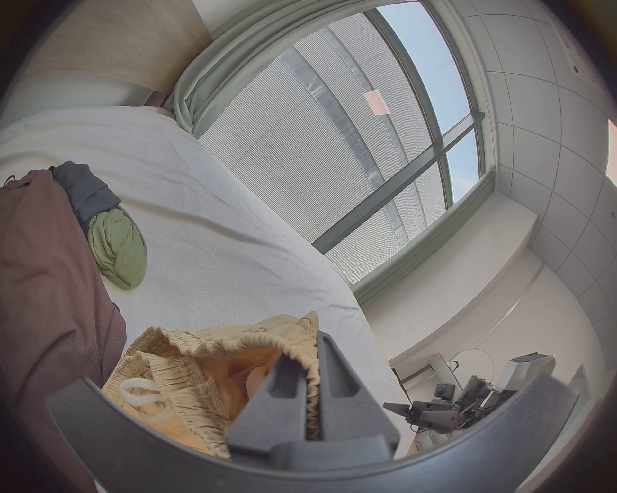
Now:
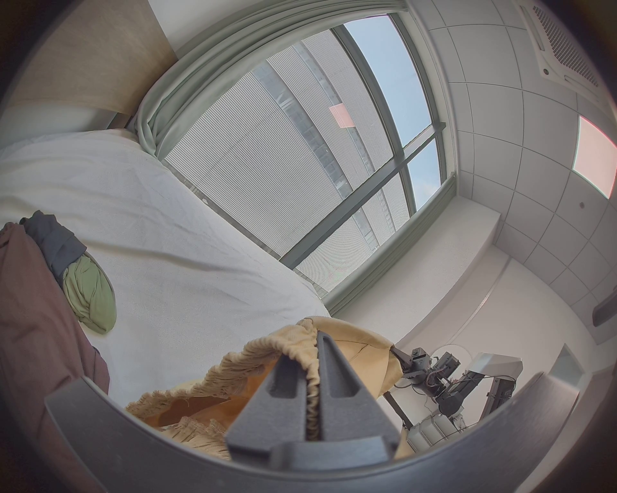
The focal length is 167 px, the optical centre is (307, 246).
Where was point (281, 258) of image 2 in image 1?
[311, 243]
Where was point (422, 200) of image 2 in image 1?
[459, 193]
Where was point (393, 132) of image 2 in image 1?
[432, 119]
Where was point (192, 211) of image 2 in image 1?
[229, 186]
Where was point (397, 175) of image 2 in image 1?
[434, 165]
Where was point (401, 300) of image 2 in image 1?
[431, 297]
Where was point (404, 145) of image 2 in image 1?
[443, 133]
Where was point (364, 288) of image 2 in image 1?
[393, 280]
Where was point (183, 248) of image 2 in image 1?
[220, 217]
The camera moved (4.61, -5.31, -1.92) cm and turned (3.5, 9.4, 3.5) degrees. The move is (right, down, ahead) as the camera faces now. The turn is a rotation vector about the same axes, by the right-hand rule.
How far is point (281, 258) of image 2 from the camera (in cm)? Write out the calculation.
Same point in image 1: (311, 243)
Lens distortion: small
Without the rotation = (311, 243) rotated by (-3.5, -9.4, -3.5) degrees = (284, 254)
Parallax in y = 254 − 258 = -4 px, too small to triangulate
Depth by eye ≈ 161.4 cm
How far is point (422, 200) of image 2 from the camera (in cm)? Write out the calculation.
Same point in image 1: (459, 193)
Lens distortion: too large to triangulate
Depth by eye ≈ 199.4 cm
